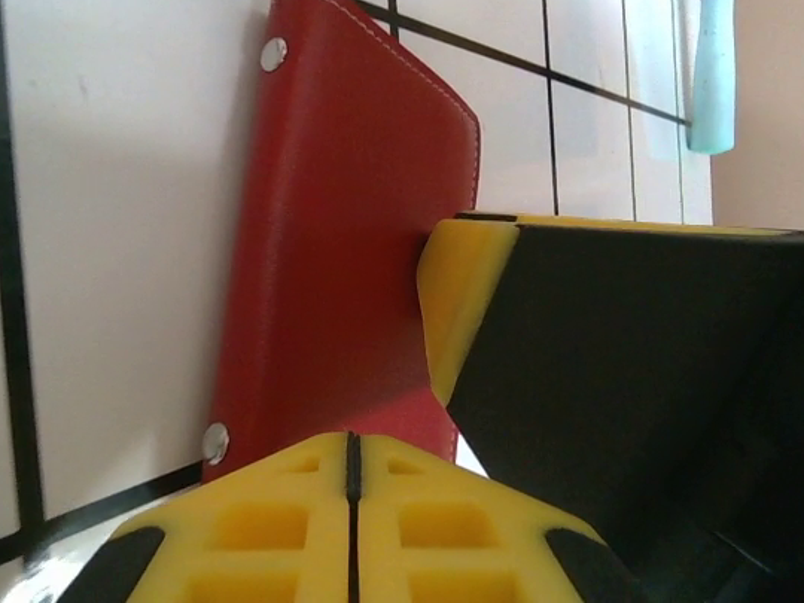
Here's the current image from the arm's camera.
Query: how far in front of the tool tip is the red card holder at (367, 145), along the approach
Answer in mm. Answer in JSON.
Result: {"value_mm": 56}
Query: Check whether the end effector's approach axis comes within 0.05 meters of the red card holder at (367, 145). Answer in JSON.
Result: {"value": true}
